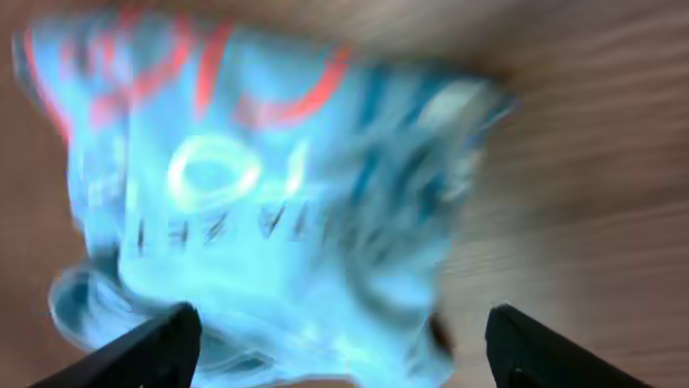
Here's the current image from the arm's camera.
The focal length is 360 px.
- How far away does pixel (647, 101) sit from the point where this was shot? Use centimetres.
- About 14 cm
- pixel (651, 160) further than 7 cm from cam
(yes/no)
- Yes
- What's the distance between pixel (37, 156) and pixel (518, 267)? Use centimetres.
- About 32 cm
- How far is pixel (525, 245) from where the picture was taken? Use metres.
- About 0.18 m
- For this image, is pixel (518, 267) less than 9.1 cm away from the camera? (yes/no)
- No
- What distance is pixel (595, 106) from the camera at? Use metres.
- About 0.15 m
